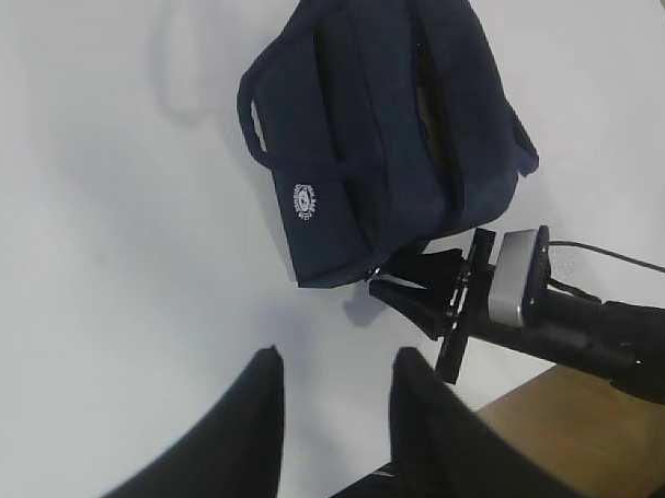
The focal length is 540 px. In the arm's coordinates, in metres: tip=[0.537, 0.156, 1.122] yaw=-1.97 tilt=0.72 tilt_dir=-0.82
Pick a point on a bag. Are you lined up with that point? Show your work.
Bag: pixel (398, 148)
Where the gripper would land if lowered straight down: (182, 393)
Gap right in the image ≈ 0.091 m
Gap up in the image ≈ 0.139 m
Image right, in the arm's axes = (cos(yaw), sin(yaw)) = (cos(-1.97), sin(-1.97)) = (-0.389, -0.921)
Image up, in the arm's axes = (-sin(yaw), cos(yaw)) = (0.921, -0.389)
Move = gap right * image right + gap up * image up = 0.091 * (-0.389, -0.921) + 0.139 * (0.921, -0.389) = (0.093, -0.138) m
Target = tip + move = (0.537, 0.156) + (0.093, -0.138) = (0.630, 0.018) m
Distance to move = sqrt(0.093^2 + (-0.138)^2) = 0.166 m
Lined up (within 0.02 m)? 0.166 >= 0.02, so no
